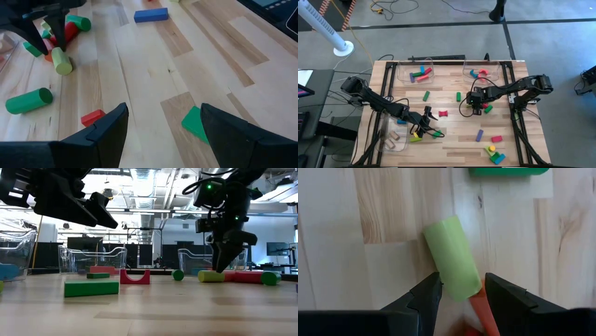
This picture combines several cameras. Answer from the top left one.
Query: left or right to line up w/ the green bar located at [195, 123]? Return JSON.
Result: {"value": "right"}
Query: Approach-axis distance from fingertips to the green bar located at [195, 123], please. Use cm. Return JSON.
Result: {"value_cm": 6.0}
